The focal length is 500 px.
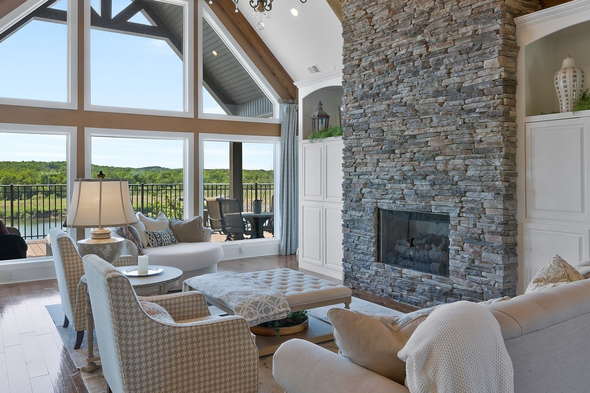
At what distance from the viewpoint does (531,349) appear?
1582mm

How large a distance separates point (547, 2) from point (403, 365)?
13.1 ft

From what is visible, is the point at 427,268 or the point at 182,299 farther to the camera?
the point at 427,268

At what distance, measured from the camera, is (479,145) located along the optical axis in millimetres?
4340

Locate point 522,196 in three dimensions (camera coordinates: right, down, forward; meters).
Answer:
(1.95, -0.01, 4.29)

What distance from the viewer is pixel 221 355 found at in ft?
8.44

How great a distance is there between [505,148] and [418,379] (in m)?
3.23

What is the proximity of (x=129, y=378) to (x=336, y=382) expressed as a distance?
1070mm

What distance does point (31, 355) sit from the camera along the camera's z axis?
145 inches

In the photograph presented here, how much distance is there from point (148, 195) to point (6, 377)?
4007mm

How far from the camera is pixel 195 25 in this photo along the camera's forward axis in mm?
7268

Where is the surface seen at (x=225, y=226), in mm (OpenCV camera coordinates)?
(-1092, 461, 7868)

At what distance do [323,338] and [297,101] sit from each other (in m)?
4.93

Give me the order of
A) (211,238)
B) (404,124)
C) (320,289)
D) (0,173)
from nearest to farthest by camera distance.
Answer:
(320,289) → (404,124) → (0,173) → (211,238)

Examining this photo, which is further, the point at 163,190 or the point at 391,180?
the point at 163,190

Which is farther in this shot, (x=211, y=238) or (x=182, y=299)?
(x=211, y=238)

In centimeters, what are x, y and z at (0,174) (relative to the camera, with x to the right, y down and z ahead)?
(-368, -28, 616)

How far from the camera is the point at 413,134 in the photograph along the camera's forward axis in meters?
4.96

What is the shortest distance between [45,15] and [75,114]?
1312mm

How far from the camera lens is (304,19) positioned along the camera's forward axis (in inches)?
252

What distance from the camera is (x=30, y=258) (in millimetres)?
6270

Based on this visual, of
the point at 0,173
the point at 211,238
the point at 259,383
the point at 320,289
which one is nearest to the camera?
the point at 259,383

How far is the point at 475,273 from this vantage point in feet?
14.6
